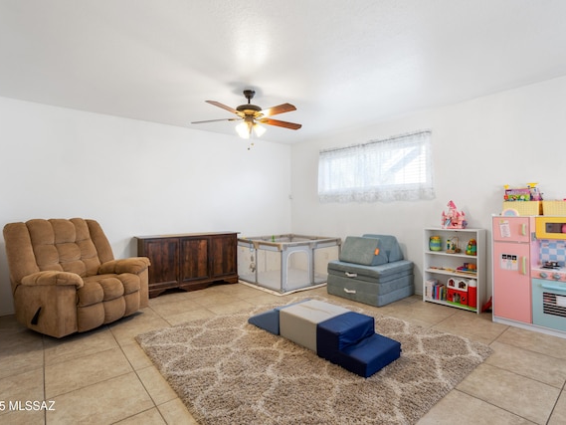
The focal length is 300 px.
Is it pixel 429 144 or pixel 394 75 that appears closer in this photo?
pixel 394 75

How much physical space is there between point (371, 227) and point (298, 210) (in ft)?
5.97

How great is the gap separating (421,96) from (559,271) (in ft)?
7.90

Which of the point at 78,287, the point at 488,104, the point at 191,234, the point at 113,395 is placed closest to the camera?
the point at 113,395

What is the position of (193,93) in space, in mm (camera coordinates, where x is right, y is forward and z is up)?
(-1073, 3632, 1434)

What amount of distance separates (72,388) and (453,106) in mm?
5021

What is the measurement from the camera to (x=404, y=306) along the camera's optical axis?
3913mm

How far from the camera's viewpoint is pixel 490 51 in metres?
2.68

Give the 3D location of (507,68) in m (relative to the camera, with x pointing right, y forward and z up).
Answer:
(2.27, 3.00, 1.45)

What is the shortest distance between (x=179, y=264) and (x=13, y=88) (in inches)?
114

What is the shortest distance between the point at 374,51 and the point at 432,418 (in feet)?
9.26

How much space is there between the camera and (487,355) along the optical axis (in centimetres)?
253

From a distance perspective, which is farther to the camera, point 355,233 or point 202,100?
point 355,233

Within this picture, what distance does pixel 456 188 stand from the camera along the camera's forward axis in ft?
13.3

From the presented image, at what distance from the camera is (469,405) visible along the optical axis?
1907mm

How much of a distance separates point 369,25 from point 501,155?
2514mm

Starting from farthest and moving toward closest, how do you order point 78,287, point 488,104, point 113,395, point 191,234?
point 191,234 > point 488,104 > point 78,287 > point 113,395

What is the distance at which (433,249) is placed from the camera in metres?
4.07

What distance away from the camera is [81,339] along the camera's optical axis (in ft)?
9.71

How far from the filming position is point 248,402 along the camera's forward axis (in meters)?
1.94

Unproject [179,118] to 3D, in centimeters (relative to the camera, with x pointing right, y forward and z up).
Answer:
(-159, 467, 144)

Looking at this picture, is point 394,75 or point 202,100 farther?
point 202,100

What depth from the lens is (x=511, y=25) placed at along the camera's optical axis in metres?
2.30
